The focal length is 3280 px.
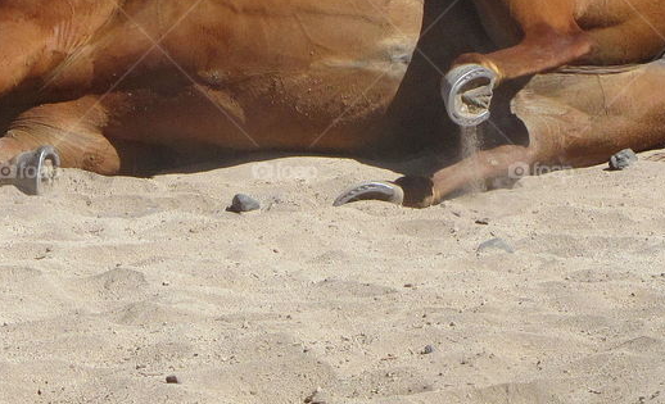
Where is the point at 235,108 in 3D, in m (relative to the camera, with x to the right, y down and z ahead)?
(-0.33, -0.32, 11.15)

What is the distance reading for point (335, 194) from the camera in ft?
34.6

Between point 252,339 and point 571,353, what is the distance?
0.78 m

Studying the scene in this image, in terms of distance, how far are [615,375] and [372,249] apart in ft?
7.29

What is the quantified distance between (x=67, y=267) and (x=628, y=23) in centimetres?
271

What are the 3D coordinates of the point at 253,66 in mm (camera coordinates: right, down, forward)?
(-265, -457, 11023)

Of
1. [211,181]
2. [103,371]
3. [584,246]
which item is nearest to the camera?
[103,371]

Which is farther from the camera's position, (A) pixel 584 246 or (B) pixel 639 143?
(B) pixel 639 143

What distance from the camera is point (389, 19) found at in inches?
433

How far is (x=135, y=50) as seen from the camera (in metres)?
11.2

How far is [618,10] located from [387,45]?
0.78m

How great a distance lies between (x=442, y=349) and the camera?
24.9ft

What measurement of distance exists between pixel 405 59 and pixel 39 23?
1.26 meters

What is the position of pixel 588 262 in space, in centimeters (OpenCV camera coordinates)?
(70, 16, 900)

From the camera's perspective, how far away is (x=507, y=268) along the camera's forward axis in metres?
8.90

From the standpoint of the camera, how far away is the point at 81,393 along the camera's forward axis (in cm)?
726

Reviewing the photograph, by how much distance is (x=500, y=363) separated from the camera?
291 inches

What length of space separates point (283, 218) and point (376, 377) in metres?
2.59

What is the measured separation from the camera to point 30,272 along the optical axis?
8846mm

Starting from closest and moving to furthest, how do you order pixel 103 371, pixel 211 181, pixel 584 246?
pixel 103 371
pixel 584 246
pixel 211 181

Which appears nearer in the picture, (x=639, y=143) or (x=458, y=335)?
(x=458, y=335)

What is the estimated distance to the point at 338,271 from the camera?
8.93 m
